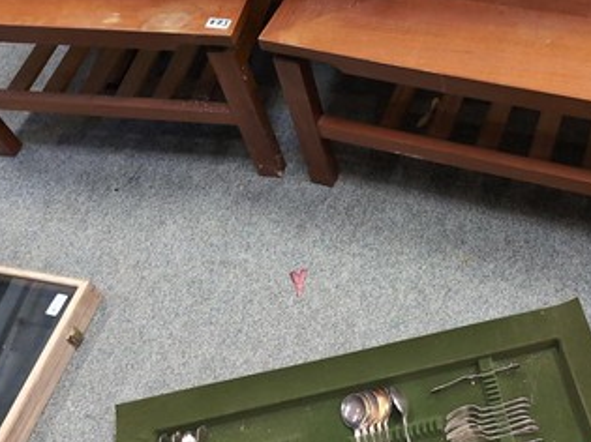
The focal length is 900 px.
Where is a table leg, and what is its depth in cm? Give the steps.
Pixel: (306, 118)
Edge pixels: (287, 58), (327, 184)
Apparent size = sqrt((327 - 287)^2 + (184 - 58)^2) = 132 px
True size: about 22.2 cm
Depth = focal length * true size / apparent size = 900 * 22.2 / 132 = 151.4 cm
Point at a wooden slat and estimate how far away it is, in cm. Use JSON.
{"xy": [104, 105], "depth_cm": 162.2}
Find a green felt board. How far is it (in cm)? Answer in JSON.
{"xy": [415, 368], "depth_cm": 141.2}
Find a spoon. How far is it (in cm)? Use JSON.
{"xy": [404, 414], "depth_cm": 137.0}
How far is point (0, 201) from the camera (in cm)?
175.1
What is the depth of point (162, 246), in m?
1.651
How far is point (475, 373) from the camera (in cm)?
140.8
